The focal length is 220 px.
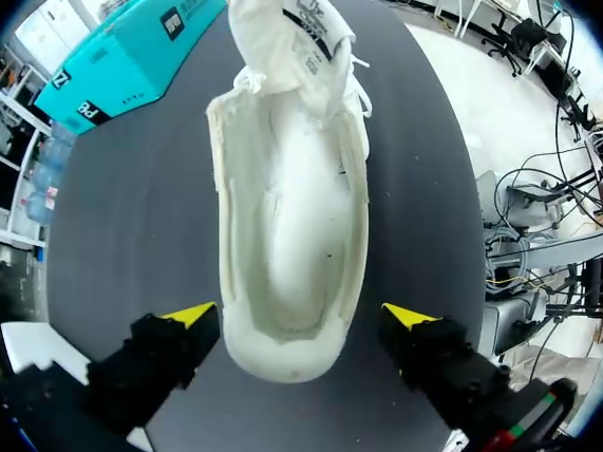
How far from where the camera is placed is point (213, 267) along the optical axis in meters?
0.188

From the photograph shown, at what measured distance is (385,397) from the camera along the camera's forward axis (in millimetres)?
153

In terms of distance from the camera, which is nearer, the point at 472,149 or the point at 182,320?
the point at 182,320

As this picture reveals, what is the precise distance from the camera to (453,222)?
0.608 feet

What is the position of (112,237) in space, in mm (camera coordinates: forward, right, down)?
(202, -235, 13)

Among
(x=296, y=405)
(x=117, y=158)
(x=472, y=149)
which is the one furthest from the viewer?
(x=472, y=149)

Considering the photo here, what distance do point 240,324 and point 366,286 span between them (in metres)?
0.124

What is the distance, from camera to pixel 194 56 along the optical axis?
0.267 m

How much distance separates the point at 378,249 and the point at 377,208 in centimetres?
3.7

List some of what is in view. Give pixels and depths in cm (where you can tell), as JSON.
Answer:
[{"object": "white shoe", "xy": [291, 224]}, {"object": "black mat", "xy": [121, 224], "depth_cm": 20.5}]

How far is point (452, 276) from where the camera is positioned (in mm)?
174

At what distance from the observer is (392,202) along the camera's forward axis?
19.2cm

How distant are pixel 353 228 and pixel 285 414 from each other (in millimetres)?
188

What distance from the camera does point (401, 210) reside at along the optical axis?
190 millimetres

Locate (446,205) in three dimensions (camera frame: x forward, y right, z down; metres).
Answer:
(0.189, 0.146, -0.021)

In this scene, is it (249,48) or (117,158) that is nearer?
(249,48)

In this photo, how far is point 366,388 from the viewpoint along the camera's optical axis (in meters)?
0.157

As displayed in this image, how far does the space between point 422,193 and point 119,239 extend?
1.114 feet
